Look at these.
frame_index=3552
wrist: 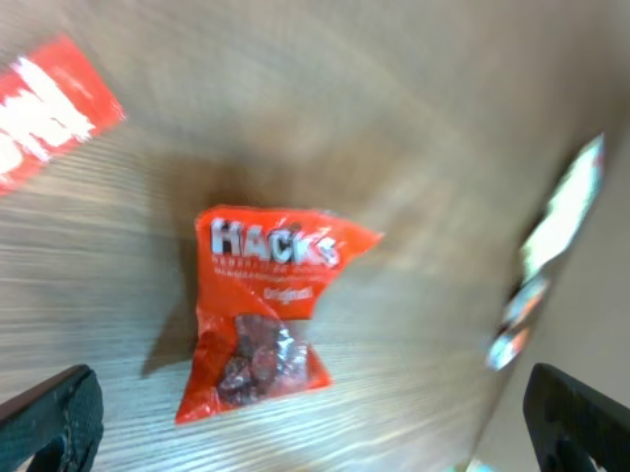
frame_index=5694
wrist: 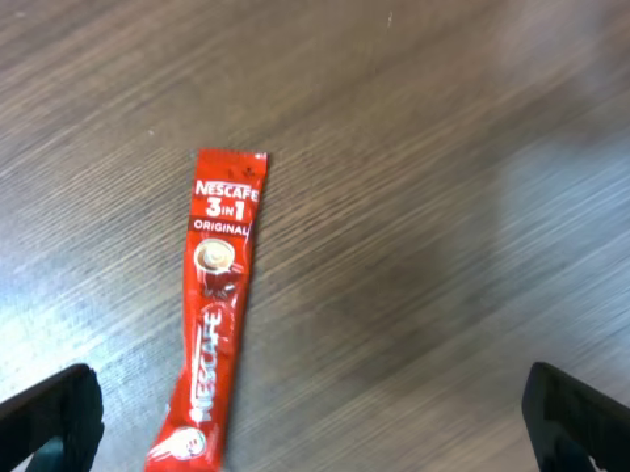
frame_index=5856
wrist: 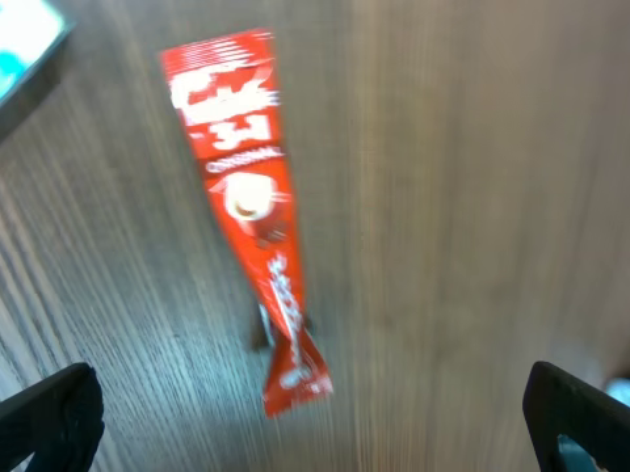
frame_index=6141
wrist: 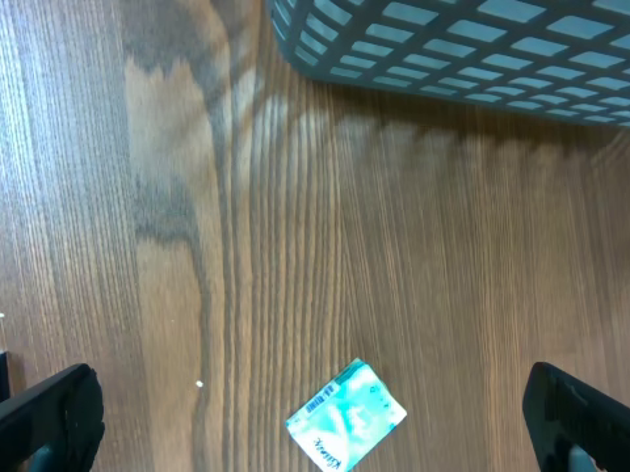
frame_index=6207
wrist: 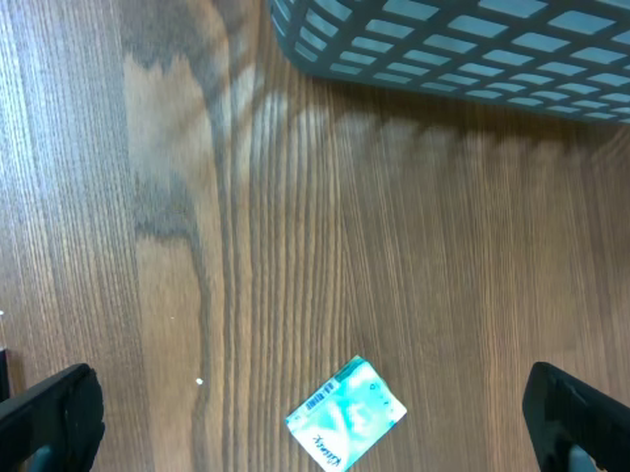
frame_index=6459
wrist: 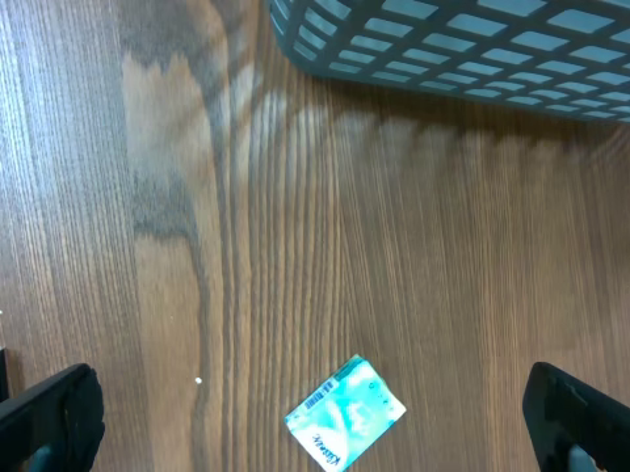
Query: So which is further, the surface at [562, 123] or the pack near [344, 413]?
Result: surface at [562, 123]
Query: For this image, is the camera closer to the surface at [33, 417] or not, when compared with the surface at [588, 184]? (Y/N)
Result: Y
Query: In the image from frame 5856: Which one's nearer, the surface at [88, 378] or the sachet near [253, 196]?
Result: surface at [88, 378]
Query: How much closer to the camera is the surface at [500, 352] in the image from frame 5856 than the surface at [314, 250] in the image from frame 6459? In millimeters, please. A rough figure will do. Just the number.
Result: 51
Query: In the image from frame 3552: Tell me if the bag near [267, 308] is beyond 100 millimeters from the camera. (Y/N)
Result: Y
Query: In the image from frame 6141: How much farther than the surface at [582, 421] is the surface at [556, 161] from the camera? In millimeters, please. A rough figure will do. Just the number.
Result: 316
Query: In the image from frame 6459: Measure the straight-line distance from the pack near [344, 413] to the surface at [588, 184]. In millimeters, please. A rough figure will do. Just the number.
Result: 310
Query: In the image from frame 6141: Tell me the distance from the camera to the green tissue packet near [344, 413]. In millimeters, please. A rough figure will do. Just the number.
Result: 306
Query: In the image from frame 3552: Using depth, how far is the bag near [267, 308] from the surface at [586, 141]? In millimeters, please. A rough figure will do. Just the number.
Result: 654
